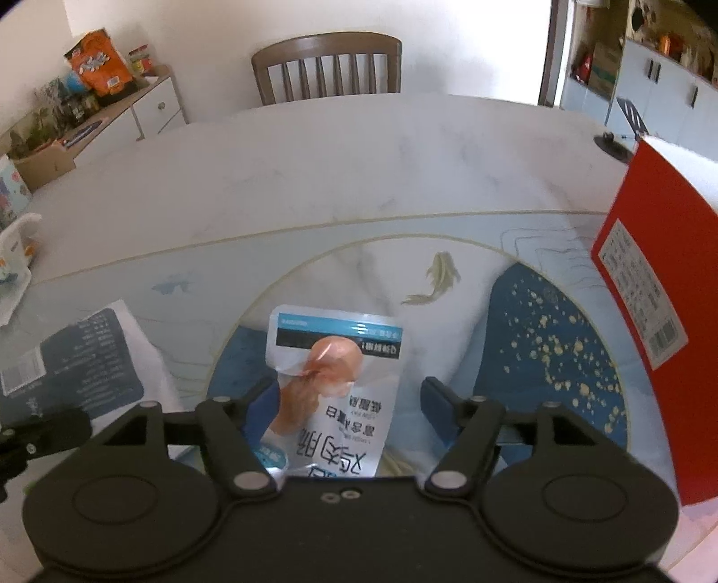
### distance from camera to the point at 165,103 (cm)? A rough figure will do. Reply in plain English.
The distance from the camera to the point at 165,103 is 79 centimetres.

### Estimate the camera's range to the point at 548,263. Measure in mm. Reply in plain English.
Measured from the camera, the point at 548,263 is 215 millimetres away.

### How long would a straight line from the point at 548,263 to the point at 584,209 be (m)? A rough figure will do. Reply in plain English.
The 3D distance between the point at 548,263 and the point at 584,209 comes to 0.11 metres.

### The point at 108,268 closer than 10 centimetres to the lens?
no

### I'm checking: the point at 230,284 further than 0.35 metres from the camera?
no

